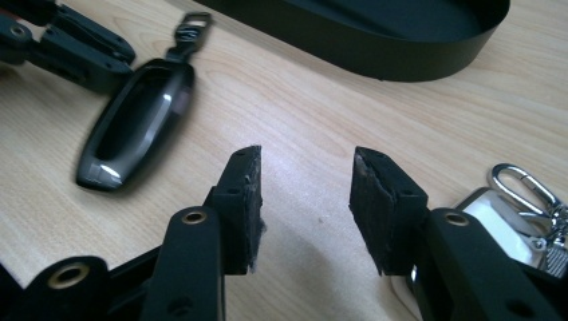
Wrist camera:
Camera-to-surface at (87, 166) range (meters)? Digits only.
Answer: 0.129
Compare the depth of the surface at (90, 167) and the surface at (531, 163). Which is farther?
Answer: surface at (531, 163)
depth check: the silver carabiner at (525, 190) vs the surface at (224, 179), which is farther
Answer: silver carabiner at (525, 190)
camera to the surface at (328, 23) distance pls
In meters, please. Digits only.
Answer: 0.177
